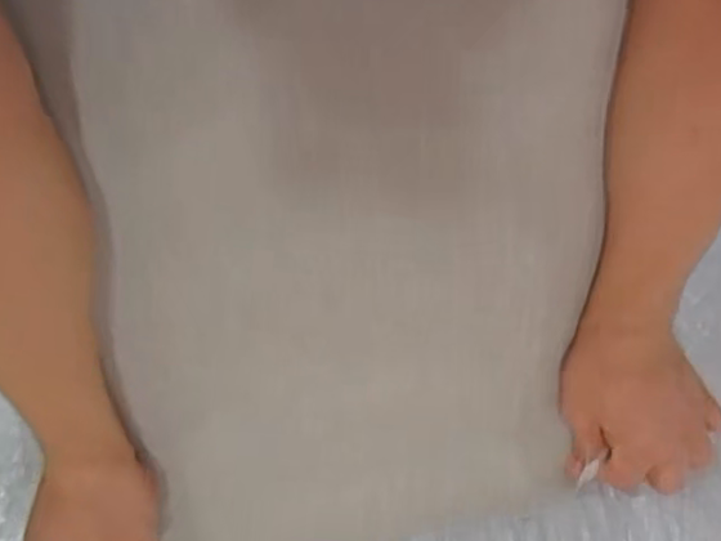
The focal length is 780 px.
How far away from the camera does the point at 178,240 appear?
45.8 cm

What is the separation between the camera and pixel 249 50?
0.41 m

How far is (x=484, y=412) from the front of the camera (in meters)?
0.54

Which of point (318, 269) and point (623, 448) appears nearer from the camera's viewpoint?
point (318, 269)

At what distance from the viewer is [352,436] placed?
0.53m

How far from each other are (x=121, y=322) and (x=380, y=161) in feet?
0.60

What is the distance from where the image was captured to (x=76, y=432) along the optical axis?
1.482 feet

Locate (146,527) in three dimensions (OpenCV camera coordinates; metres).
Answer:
(-0.138, 0.165, 0.501)

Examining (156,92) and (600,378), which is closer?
(156,92)

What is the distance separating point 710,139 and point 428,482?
292mm

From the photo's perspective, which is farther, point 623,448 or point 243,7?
point 623,448

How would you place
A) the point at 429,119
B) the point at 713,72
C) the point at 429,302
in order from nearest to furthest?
the point at 713,72, the point at 429,119, the point at 429,302

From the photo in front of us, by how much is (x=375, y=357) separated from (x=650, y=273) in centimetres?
18.0

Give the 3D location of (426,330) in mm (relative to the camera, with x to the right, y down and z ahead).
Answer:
(44, 40, 514)

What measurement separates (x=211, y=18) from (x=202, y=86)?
1.42 inches

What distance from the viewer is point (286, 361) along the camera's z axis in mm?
503

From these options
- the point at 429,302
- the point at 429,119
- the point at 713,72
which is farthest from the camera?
the point at 429,302

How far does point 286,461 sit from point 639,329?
0.24 meters

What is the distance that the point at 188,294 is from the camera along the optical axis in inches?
18.64

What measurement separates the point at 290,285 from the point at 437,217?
10.0 cm

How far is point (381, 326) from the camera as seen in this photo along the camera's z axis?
50.6 centimetres

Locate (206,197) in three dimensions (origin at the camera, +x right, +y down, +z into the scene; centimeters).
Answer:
(-8.8, -4.2, 44.9)

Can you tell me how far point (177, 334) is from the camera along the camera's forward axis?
1.578 ft
